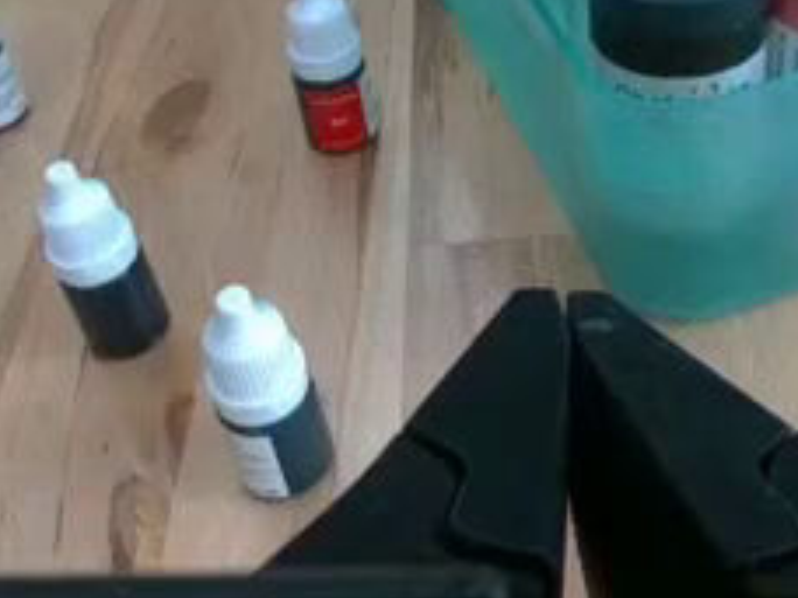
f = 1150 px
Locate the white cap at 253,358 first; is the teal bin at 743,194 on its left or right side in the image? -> Right
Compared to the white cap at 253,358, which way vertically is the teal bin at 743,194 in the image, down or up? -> Up
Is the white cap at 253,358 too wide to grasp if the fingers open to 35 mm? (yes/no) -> No
